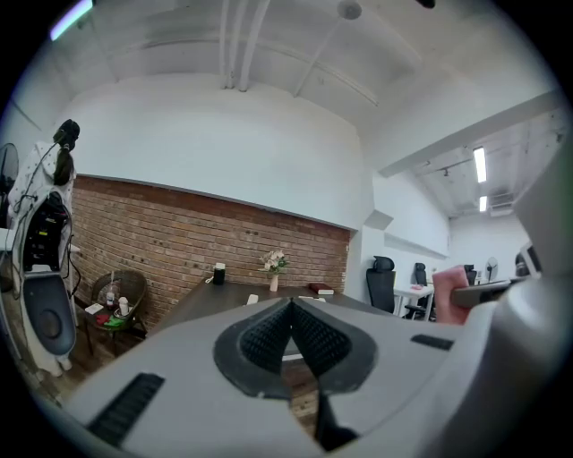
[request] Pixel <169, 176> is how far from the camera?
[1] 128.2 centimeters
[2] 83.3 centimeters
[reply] 2
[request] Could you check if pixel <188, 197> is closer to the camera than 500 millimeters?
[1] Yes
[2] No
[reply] 2
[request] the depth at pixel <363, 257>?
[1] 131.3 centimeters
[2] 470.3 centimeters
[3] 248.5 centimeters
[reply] 1
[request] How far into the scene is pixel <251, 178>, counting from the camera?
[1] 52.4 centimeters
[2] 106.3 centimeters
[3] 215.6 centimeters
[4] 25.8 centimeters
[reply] 2
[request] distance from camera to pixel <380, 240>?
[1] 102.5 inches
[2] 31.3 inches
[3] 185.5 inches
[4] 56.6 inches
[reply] 4
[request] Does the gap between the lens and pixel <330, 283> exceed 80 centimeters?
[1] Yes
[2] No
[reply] 1
